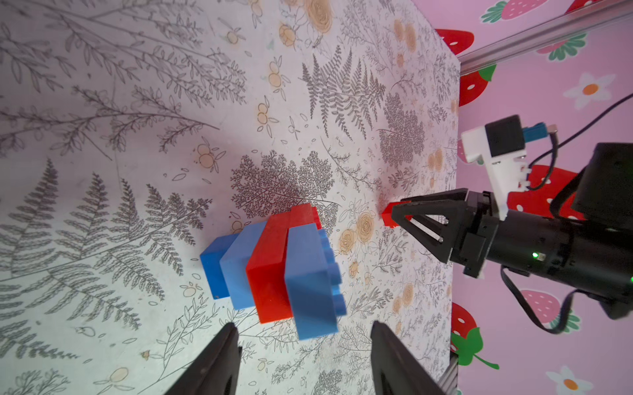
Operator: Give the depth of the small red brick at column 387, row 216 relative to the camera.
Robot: 318 mm.
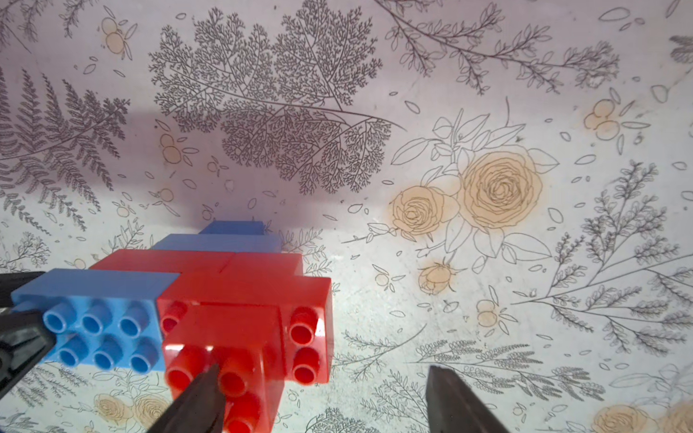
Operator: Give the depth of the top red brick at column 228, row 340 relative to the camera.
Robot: 93 mm.
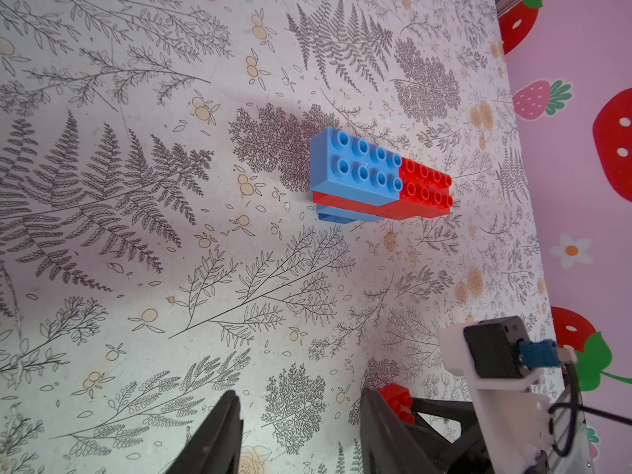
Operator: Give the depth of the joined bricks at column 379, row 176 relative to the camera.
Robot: 183 mm.
